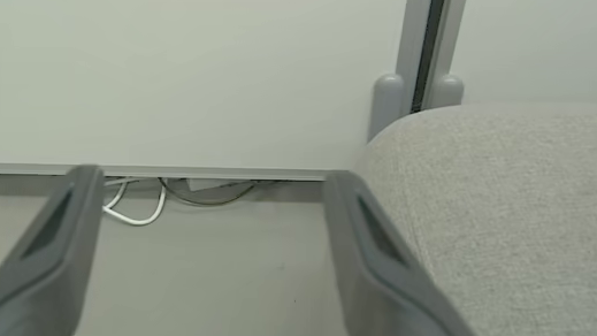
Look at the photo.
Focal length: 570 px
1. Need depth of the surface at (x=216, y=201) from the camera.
The depth is 91.9 cm.
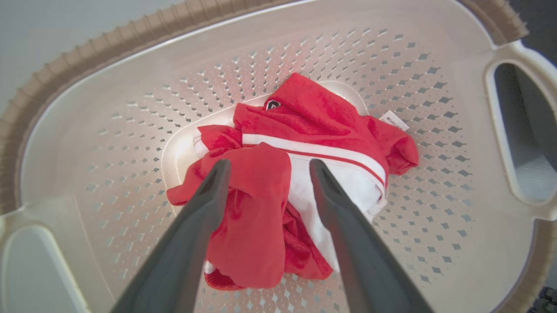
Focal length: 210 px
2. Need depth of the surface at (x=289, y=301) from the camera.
The depth is 20.0 cm.
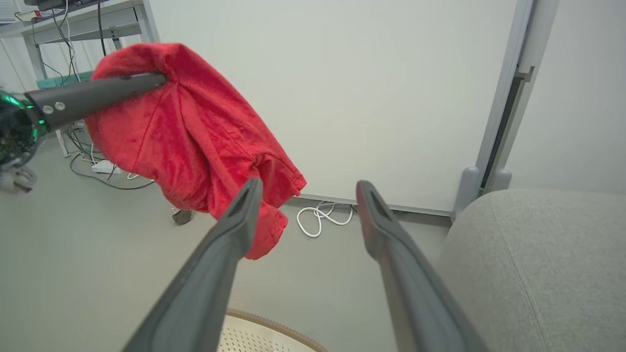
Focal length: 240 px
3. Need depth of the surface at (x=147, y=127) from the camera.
The depth is 16.3 cm.
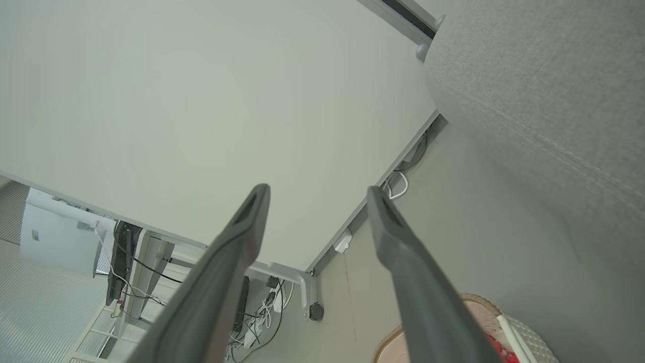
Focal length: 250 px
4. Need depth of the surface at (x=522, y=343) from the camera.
The depth is 28.3 cm.
